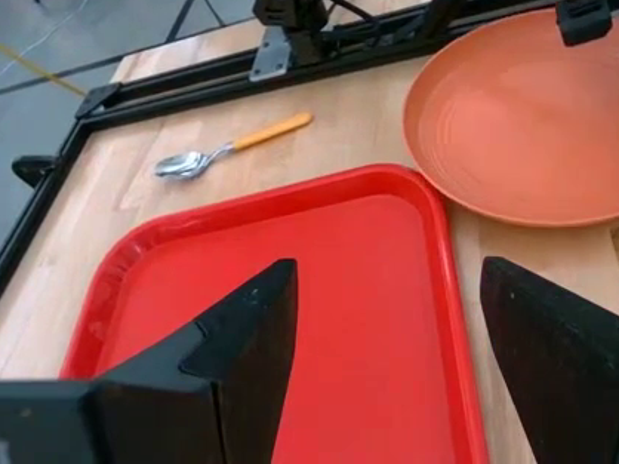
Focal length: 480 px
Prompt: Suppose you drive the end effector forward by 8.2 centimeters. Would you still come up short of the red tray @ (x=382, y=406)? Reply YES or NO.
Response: YES

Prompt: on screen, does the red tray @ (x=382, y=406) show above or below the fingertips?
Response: below

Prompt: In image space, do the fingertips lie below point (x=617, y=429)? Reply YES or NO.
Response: NO

